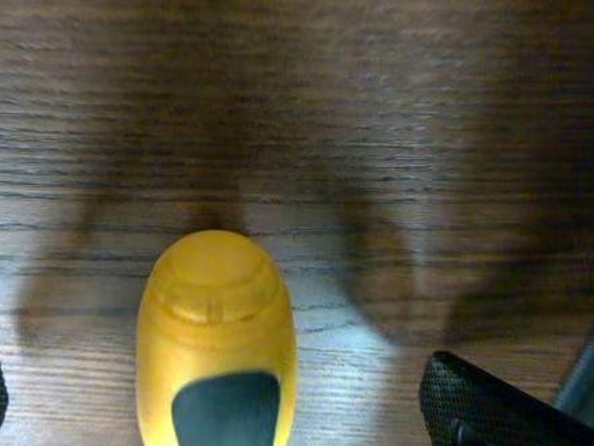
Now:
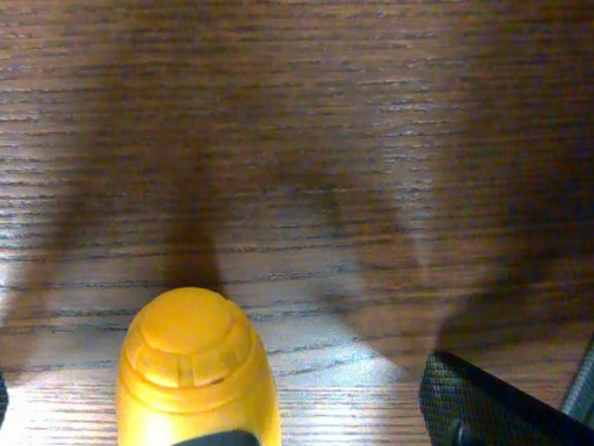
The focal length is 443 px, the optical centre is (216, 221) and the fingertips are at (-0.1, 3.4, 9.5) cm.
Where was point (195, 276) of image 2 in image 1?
[218, 224]
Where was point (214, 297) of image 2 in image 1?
[241, 239]
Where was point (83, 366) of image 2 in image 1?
[99, 313]
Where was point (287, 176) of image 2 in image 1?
[318, 124]
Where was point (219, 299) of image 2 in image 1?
[247, 242]
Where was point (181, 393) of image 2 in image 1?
[208, 328]
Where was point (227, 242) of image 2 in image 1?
[253, 192]
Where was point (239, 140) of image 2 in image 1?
[275, 86]
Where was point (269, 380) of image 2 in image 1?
[291, 326]
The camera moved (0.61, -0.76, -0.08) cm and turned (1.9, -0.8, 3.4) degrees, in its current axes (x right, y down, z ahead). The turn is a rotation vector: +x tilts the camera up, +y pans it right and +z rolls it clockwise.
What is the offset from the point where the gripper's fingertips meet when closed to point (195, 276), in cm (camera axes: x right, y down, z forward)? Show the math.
Same point in image 1: (218, 224)
Lens distortion: small
Corrected for the turn = (218, 224) rotated by (-1.9, 0.8, -3.4) degrees = (225, 238)
Shift in y = 238 − 276 = -38 px
Pixels from centre = 238 − 221 = 17 px
Depth = (focal length × move down − pixels from centre × move ahead) / shift = (443 × (-0.76) − 17 × (-0.08)) / (-38) = (-336.68 − (-1.36)) / (-38) = -335.32 / (-38) = 8.8 cm
Right of the camera = (x − centre x) × depth / focal length = (195 − 216) × 8.8 / 443 = -0.4 cm
Down from the camera = (y − centre y) × depth / focal length = (276 − 221) × 8.8 / 443 = 1.1 cm
Offset = (right, down, depth) − fingertips = (-0.4, 1.1, 8.8) − (-0.1, 3.4, 9.5) = (-0.3, -2.3, -0.7) cm
If I closed now, would that point be between the fingertips? no
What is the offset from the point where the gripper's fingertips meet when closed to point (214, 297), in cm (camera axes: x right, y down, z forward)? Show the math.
Same point in image 1: (241, 239)
Lens distortion: small
Corrected for the turn = (241, 239) rotated by (-1.9, 0.8, -3.4) degrees = (249, 252)
Shift in y = 252 − 297 = -45 px
Pixels from centre = 252 − 221 = 31 px
Depth = (focal length × move down − pixels from centre × move ahead) / shift = (443 × (-0.76) − 31 × (-0.08)) / (-45) = (-336.68 − (-2.48)) / (-45) = -334.2 / (-45) = 7.4 cm
Right of the camera = (x − centre x) × depth / focal length = (214 − 216) × 7.4 / 443 = 0.0 cm
Down from the camera = (y − centre y) × depth / focal length = (297 − 221) × 7.4 / 443 = 1.3 cm
Offset = (right, down, depth) − fingertips = (0.0, 1.3, 7.4) − (-0.1, 3.4, 9.5) = (0.1, -2.1, -2.1) cm
If I closed now, would that point be between the fingertips? no
